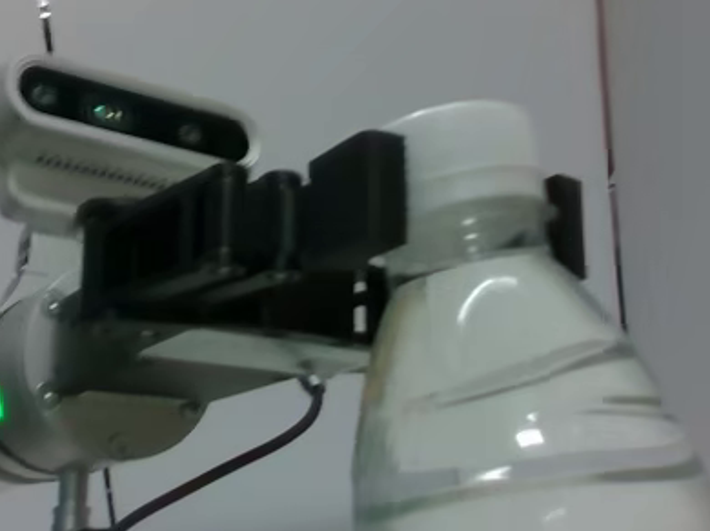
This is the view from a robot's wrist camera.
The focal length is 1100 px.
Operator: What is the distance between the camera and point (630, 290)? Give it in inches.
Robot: Around 33.8 inches.
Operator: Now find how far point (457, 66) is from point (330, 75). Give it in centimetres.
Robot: About 9.8 centimetres.
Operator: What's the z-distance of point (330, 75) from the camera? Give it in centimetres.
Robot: The depth is 80.6 centimetres.
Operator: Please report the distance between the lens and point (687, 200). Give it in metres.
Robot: Somewhere near 0.779 metres.
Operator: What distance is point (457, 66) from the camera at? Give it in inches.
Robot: It's about 32.7 inches away.
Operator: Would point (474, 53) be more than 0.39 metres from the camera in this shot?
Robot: yes
